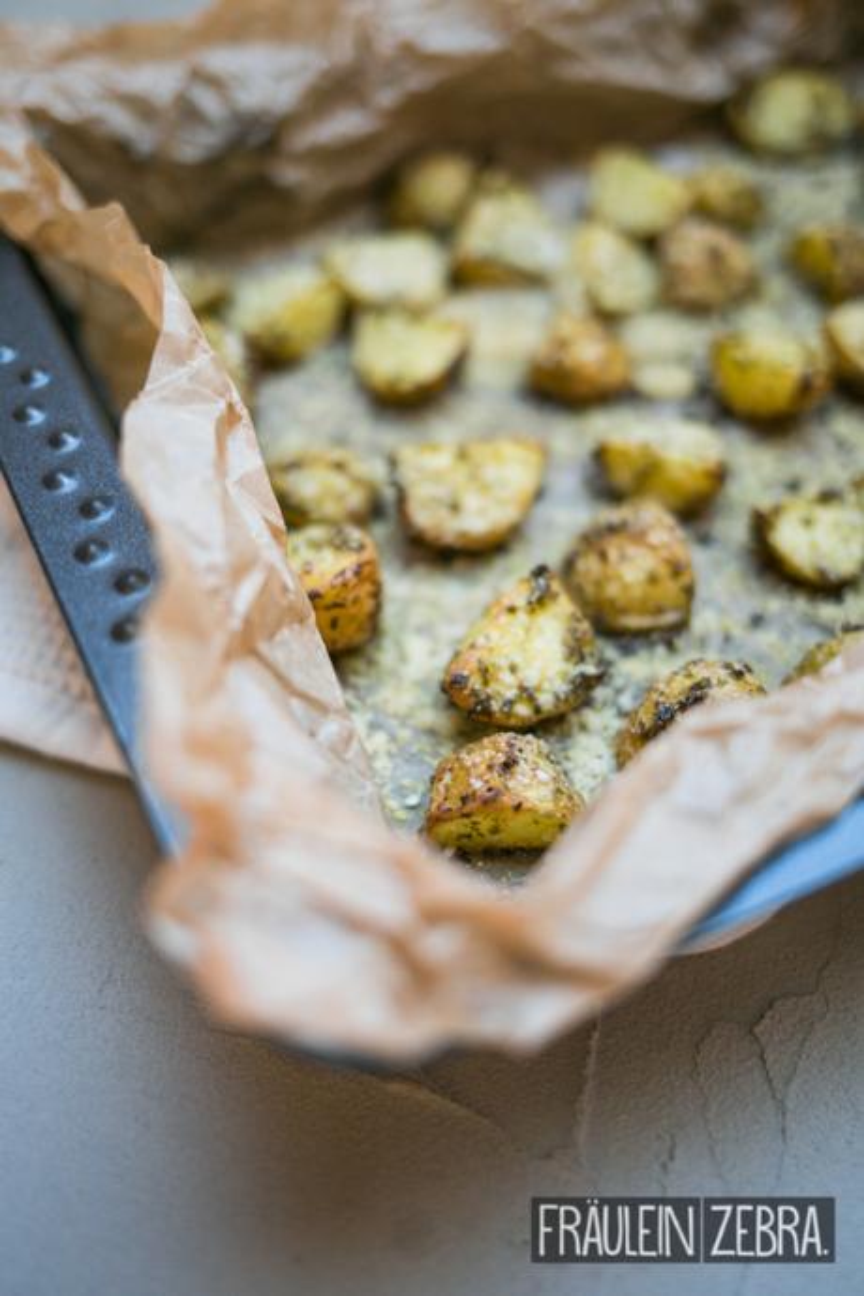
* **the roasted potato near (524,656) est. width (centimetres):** 3.3
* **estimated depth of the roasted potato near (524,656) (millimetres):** 556
